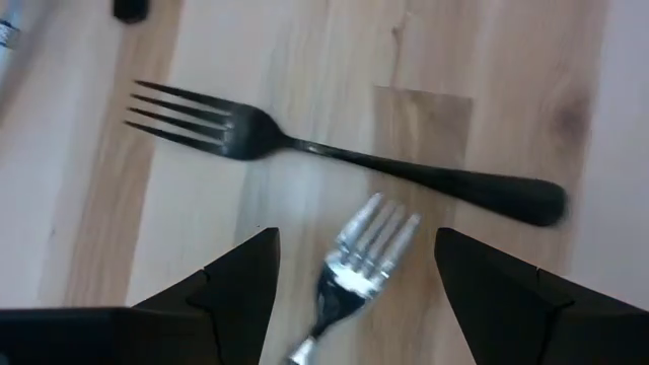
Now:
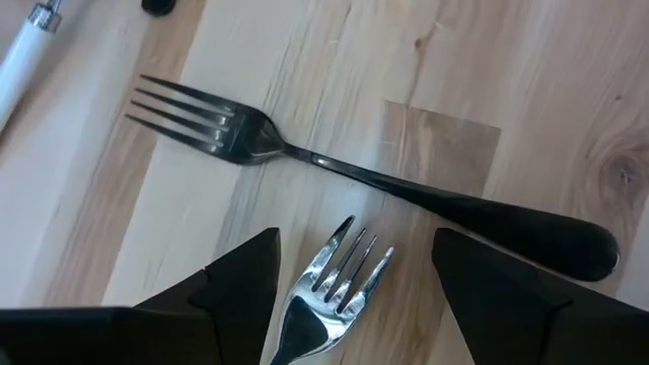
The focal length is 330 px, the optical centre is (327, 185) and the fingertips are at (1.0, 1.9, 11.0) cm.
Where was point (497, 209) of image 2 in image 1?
[478, 179]
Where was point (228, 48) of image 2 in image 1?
[215, 50]
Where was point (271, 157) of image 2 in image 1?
[275, 152]
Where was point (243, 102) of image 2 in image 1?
[238, 101]
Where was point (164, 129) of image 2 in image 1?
[166, 133]
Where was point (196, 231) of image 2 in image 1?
[211, 227]
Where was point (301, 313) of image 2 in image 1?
[333, 282]
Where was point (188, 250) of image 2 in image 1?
[206, 245]
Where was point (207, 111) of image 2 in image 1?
[207, 112]
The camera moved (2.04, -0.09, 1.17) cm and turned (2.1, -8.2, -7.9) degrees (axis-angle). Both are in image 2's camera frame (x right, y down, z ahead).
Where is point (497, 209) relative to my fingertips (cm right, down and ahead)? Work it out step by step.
Match in image 1: (478, 179)
Lens distortion: small
With the camera's turn undone = (478, 179) rotated by (-2.1, 8.2, 7.9) degrees = (538, 217)
Shift in x = 538 − 497 = 41 px
Pixels from centre = 538 − 327 = 211 px
Depth = (focal length × move right − pixels from centre × move ahead) ÷ shift = (330 × 2.04 − 211 × 1.17) ÷ 41 = (673.2 − 246.87) ÷ 41 = 426.33 ÷ 41 = 10.4 cm
Right of the camera = (x − centre x) × depth ÷ focal length = (497 − 327) × 10.4 ÷ 330 = 5.4 cm
Down from the camera = (y − centre y) × depth ÷ focal length = (209 − 185) × 10.4 ÷ 330 = 0.8 cm
From the fingertips = (right, down, depth) − fingertips = (5.4, 0.8, 10.4) − (1.0, 1.9, 11.0) = (4.4, -1.1, -0.6) cm
Between the fingers? maybe
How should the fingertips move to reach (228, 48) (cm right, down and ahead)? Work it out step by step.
Match in image 1: (215, 50)
Lens distortion: small
With the camera's turn undone = (215, 50) rotated by (-2.1, 8.2, 7.9) degrees = (284, 58)
Shift in x = 284 − 228 = 56 px
Pixels from centre = 284 − 327 = -43 px
Depth = (focal length × move right − pixels from centre × move ahead) ÷ shift = (330 × 2.04 − (-43) × 1.17) ÷ 56 = (673.2 − (-50.31)) ÷ 56 = 723.51 ÷ 56 = 12.9 cm
Right of the camera = (x − centre x) × depth ÷ focal length = (228 − 327) × 12.9 ÷ 330 = -3.9 cm
Down from the camera = (y − centre y) × depth ÷ focal length = (48 − 185) × 12.9 ÷ 330 = -5.4 cm
From the fingertips = (right, down, depth) − fingertips = (-3.9, -5.4, 12.9) − (1.0, 1.9, 11.0) = (-4.9, -7.3, 1.9) cm
Between the fingers? no
